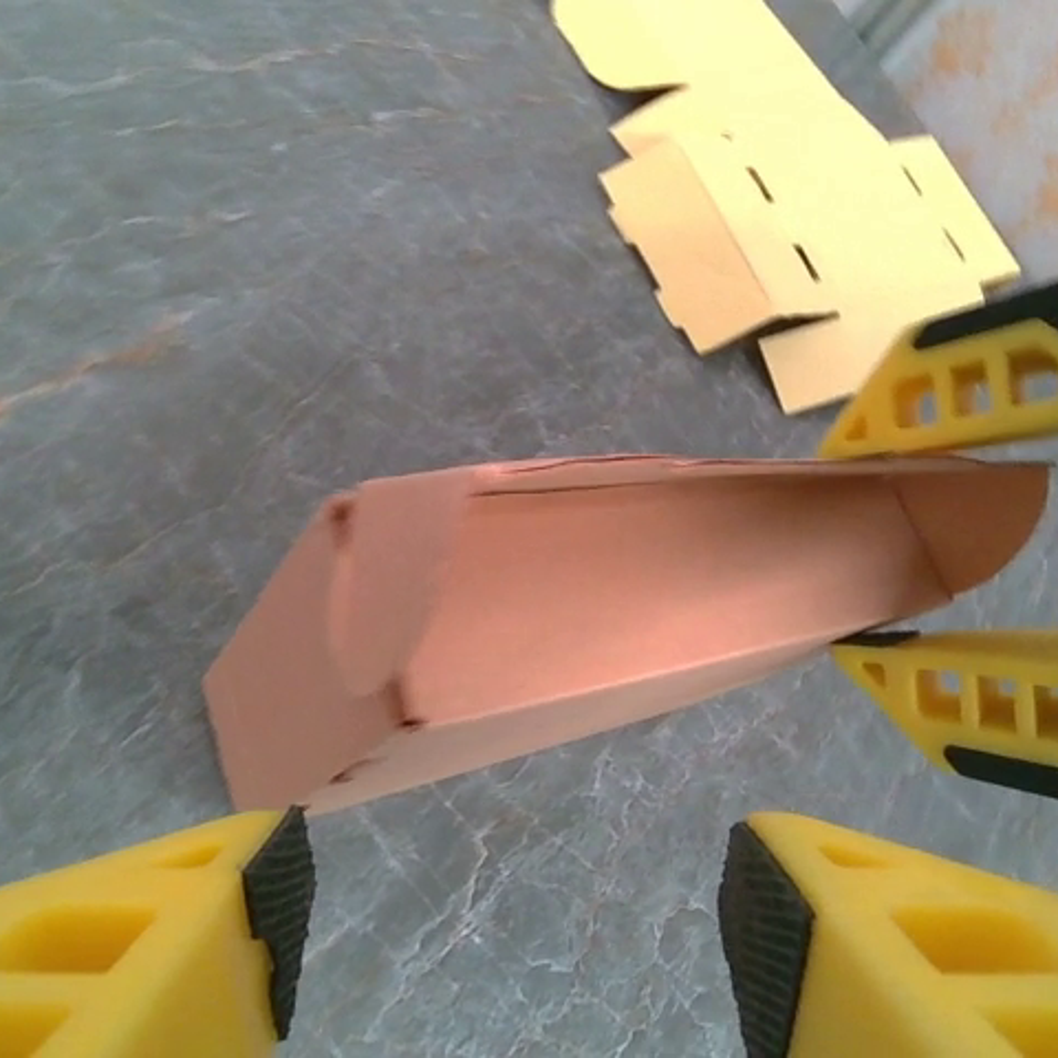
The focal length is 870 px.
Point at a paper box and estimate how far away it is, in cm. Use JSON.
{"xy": [461, 618], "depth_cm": 13.9}
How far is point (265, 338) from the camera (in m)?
0.27
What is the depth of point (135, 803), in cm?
19.9
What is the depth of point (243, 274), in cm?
28.1
